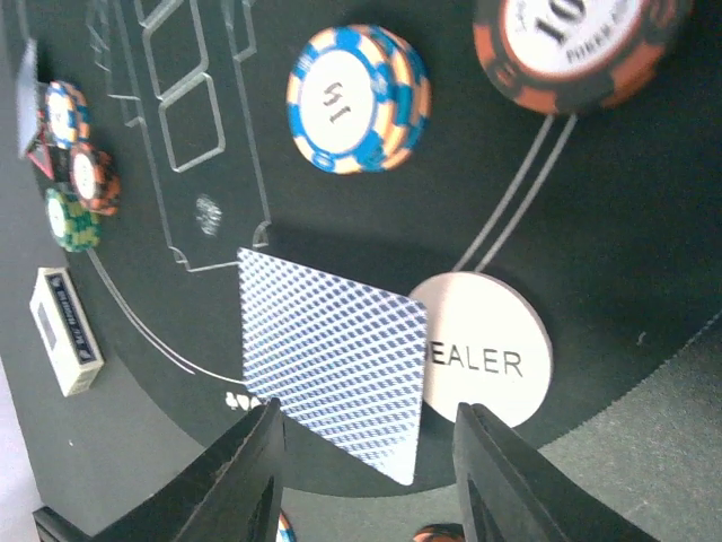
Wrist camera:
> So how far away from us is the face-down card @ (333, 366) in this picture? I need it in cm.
I'd say 14.7 cm.
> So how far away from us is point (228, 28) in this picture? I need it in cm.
I'd say 17.3 cm.
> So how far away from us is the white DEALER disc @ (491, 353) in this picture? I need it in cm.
I'd say 12.3 cm.
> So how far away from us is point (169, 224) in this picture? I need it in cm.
I'd say 23.2 cm.
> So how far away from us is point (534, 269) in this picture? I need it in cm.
I'd say 11.4 cm.
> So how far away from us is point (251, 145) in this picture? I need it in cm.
I'd say 17.8 cm.
